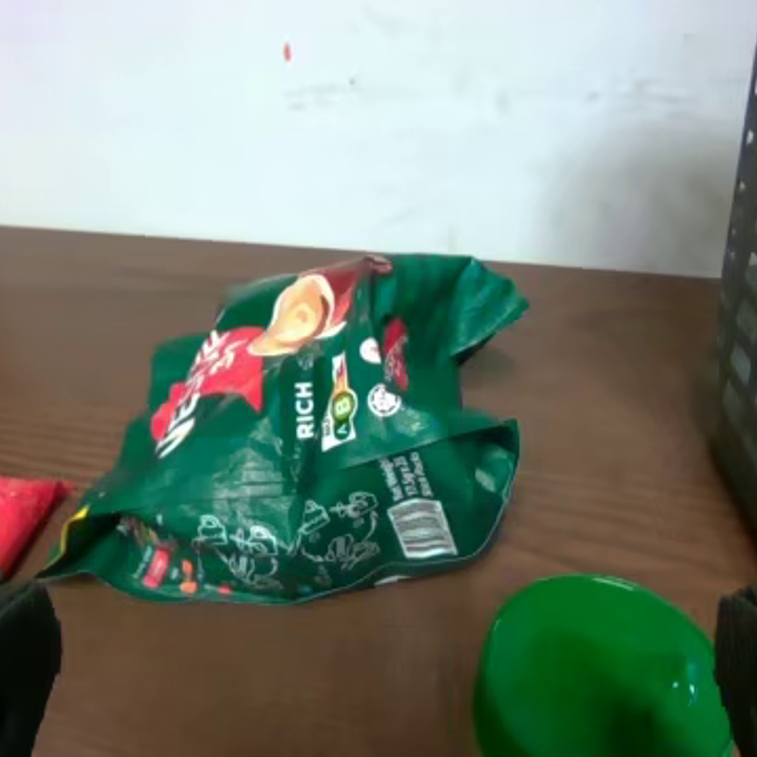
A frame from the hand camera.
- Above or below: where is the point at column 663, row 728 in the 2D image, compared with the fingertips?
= Below.
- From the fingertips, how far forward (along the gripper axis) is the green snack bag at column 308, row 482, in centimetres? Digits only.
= 15.6
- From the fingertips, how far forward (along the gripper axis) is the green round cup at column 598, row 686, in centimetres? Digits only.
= 5.5
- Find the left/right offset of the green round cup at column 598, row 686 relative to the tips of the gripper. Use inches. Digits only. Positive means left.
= -2.3
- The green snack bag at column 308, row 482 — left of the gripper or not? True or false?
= True.
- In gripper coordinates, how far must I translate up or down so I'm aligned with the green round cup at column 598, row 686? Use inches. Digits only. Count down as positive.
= 3.2
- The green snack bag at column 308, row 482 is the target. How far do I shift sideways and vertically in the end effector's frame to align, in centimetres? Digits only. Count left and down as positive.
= [3.0, 8.4]
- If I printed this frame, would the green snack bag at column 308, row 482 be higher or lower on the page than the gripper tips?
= Higher.
